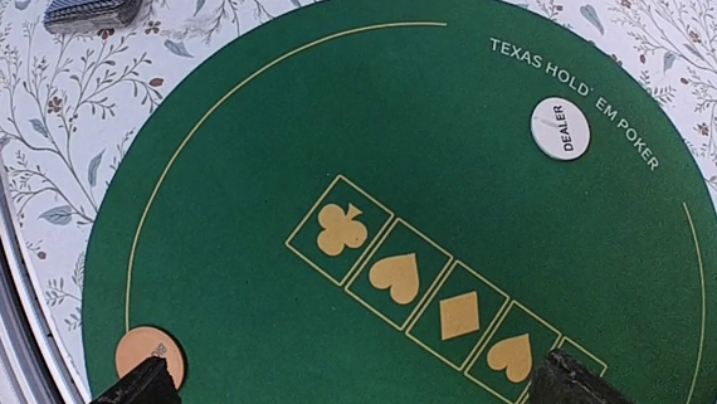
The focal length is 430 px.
**Question:** Tapping the orange disc on its left edge sends it which way, toward the centre or away from the centre of the image?
**Answer:** toward the centre

**Question:** Would it be wrong to say the gripper is to the left of the orange disc in the wrist camera image?
**Answer:** yes

